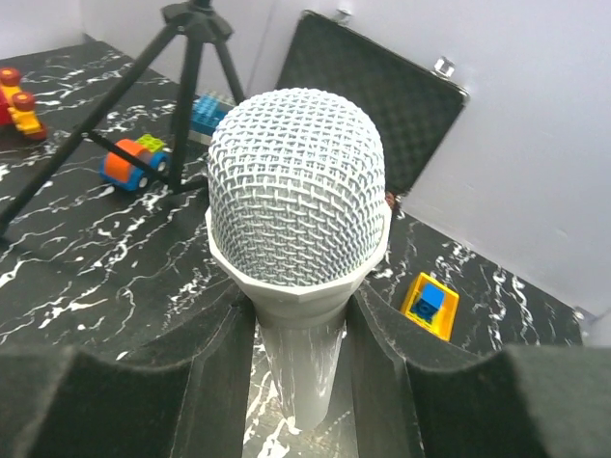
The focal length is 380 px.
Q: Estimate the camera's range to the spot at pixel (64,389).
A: approx. 3.3 centimeters
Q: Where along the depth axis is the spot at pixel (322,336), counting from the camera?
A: approx. 12.7 centimeters
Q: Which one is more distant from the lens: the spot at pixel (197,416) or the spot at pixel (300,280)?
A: the spot at pixel (300,280)
